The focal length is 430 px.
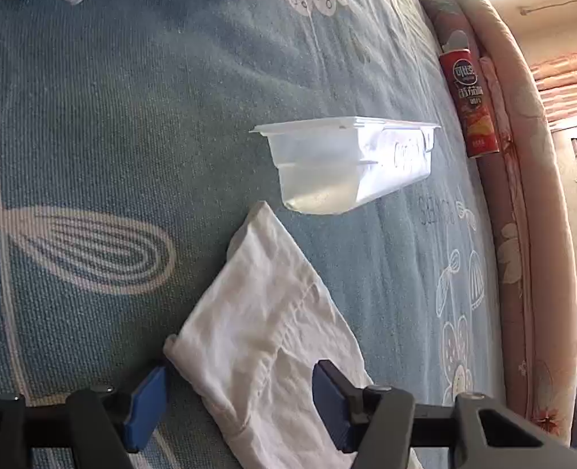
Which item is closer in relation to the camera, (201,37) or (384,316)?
(201,37)

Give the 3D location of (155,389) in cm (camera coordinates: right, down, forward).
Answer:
(-3.8, 4.5, 11.4)

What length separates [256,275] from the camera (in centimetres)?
17.6

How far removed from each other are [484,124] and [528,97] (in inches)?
8.78

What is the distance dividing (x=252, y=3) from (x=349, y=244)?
0.547 ft

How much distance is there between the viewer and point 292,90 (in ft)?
0.863

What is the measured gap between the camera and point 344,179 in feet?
0.700

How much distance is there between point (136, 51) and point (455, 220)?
430 mm

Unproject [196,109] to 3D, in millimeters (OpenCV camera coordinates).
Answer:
(-42, -60, 193)

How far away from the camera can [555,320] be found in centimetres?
77.6

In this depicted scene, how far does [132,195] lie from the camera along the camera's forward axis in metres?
0.157

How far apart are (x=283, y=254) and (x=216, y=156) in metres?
0.056

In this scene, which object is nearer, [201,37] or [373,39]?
[201,37]

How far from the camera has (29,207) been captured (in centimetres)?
12.3

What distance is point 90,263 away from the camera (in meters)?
0.138

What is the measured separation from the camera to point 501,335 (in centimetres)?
82.9

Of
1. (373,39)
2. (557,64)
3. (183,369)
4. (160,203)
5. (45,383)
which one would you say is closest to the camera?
(45,383)

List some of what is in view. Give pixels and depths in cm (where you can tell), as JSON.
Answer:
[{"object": "clear plastic box", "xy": [351, 163]}, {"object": "red snack can", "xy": [470, 105], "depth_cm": 71.5}]
